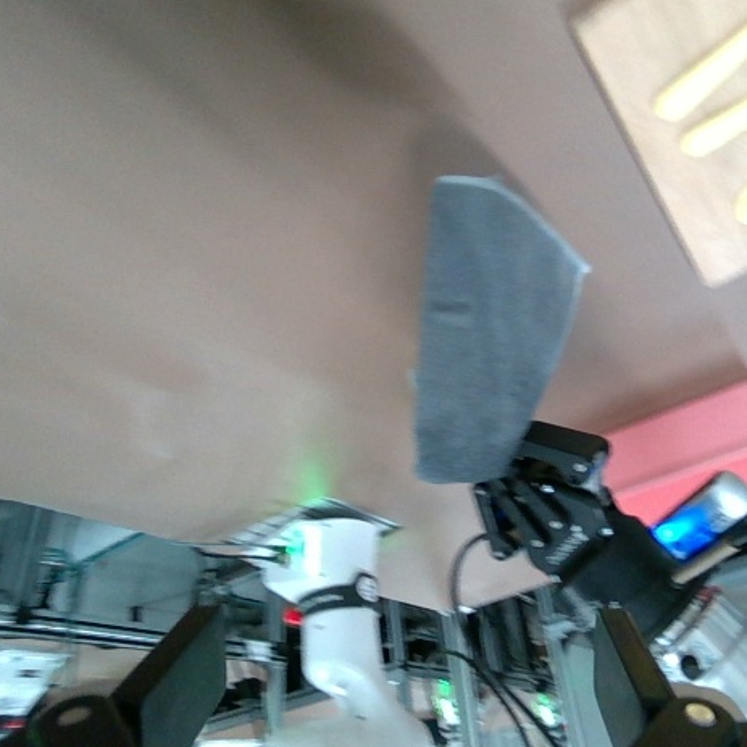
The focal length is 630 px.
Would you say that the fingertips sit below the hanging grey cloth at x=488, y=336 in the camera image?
Yes.

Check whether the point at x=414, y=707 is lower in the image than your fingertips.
Yes.

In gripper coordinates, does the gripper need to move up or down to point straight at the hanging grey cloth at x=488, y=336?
Up.

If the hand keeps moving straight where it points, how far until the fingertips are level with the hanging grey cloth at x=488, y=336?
Approx. 26.8cm.

